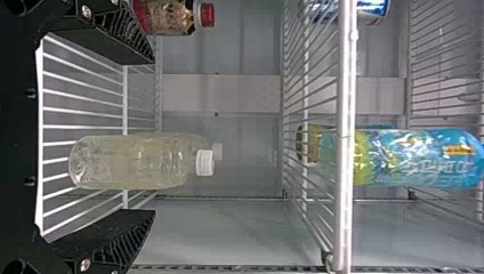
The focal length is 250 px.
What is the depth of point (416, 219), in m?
0.429
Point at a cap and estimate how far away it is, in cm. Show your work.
Position in the image: (206, 162)
Edge pixels: (204, 150), (204, 176)
Span in the image = 176 - 150 = 26 px
Physical span: about 3.0 cm
Depth = focal length * physical span / span in the image = 250 * 3.0 / 26 = 28.8 cm
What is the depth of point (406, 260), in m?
0.286
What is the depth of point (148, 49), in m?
0.165
